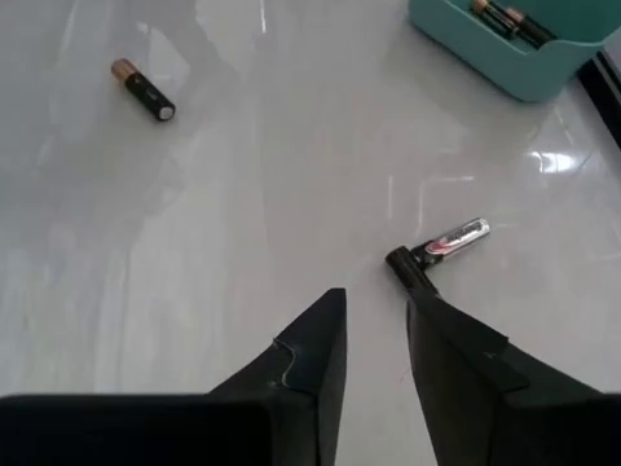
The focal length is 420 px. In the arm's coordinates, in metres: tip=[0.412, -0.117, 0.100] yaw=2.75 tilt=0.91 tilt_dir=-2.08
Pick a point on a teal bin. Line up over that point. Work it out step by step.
Teal bin: pixel (538, 31)
Spot straight below the gripper: (326, 388)
Offset right in the image ≈ 0.170 m
Offset up in the image ≈ 0.278 m
Image right, in the arm's axes = (cos(yaw), sin(yaw)) = (cos(2.75), sin(2.75)) = (-0.924, 0.382)
Image up, in the arm's axes = (-sin(yaw), cos(yaw)) = (-0.382, -0.924)
Move = offset right × image right + offset up × image up = 0.170 × (-0.924, 0.382) + 0.278 × (-0.382, -0.924) = (-0.263, -0.192) m
New position = tip + move = (0.412, -0.117) + (-0.263, -0.192) = (0.149, -0.309) m
Length of the move = √((-0.263)² + (-0.192)²) = 0.326 m
Lined up before moving (within 0.02 m)? 0.326 ≥ 0.02, so no
